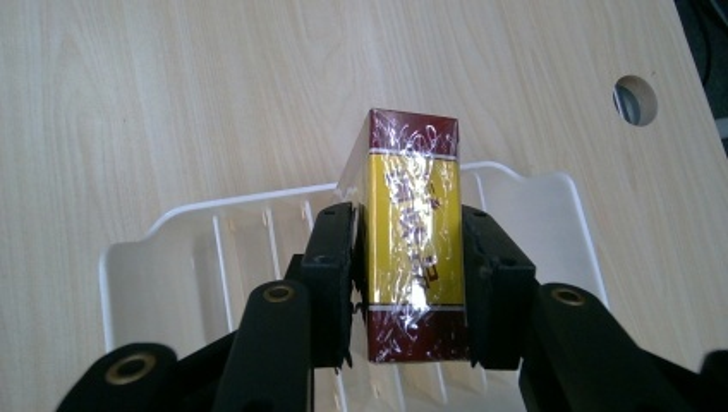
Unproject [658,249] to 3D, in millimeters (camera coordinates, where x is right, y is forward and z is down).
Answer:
(256, 322, 38)

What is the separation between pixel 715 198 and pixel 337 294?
1.403 feet

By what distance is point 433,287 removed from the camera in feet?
0.28

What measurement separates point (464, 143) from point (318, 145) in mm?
116

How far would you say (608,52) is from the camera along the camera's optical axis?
343 mm

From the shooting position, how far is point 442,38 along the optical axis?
0.31m

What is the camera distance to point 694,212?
33.6cm

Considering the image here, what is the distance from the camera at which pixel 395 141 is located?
3.58 inches

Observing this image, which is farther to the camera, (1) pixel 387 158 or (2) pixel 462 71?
(2) pixel 462 71

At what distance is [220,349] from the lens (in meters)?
0.07

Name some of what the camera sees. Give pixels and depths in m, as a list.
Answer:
- ribbed bin (172, 258): 0.242 m
- box (414, 236): 0.087 m

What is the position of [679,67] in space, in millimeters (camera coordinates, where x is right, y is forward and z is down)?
(306, 359, -134)

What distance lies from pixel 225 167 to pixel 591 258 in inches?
9.14

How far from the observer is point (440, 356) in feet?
0.27

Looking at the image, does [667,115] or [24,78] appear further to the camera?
[667,115]

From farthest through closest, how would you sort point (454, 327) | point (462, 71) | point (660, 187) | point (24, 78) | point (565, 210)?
point (660, 187)
point (462, 71)
point (24, 78)
point (565, 210)
point (454, 327)

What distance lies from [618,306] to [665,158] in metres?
0.15

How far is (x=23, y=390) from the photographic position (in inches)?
8.50
